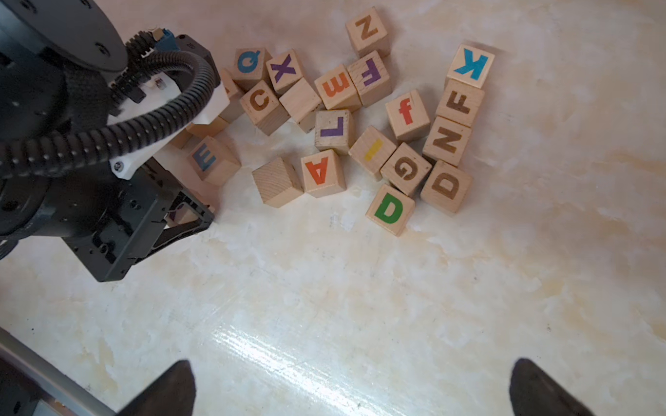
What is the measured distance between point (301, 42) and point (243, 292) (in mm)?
233

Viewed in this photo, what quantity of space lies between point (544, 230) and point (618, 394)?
116mm

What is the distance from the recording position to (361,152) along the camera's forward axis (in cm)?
26.5

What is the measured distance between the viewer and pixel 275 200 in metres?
0.284

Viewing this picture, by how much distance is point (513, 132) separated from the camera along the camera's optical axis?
0.880 ft

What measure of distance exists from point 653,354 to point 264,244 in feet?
1.015

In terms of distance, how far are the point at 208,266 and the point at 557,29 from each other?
37.0cm

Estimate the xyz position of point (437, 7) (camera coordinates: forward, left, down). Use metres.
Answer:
(0.298, -0.099, -0.176)

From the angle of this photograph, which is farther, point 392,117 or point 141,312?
point 141,312

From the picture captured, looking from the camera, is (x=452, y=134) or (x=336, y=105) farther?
(x=336, y=105)

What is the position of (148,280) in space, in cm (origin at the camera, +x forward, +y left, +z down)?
(33.0, 17.9, 6.6)

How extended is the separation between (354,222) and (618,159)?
0.705 feet

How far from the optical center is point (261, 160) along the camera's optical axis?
1.047 feet

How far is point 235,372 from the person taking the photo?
297mm

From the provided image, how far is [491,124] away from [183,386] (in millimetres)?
276

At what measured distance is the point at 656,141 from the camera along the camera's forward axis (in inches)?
9.55

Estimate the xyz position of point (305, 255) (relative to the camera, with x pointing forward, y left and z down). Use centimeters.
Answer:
(29.6, 2.4, 3.9)

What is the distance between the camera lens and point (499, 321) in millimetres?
252

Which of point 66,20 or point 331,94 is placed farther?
point 331,94

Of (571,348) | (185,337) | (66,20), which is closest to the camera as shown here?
(66,20)

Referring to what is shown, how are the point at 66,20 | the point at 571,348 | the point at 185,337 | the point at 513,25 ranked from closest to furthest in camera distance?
the point at 66,20, the point at 571,348, the point at 513,25, the point at 185,337

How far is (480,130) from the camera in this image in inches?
10.80

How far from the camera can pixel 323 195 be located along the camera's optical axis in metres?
0.291
